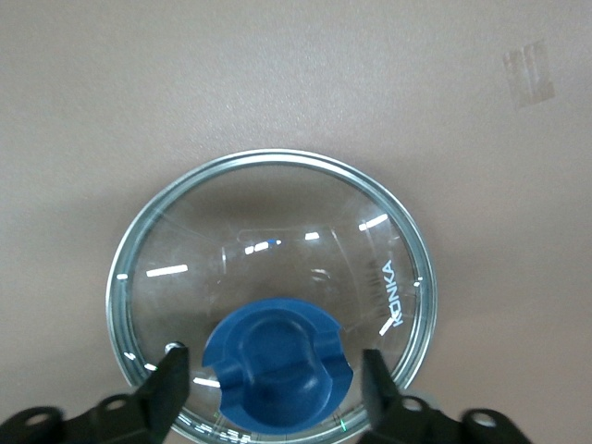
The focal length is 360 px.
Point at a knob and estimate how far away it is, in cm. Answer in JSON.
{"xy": [277, 355], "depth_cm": 15.1}
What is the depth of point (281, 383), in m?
0.152
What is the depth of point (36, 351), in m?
0.189
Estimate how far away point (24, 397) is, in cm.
19.4
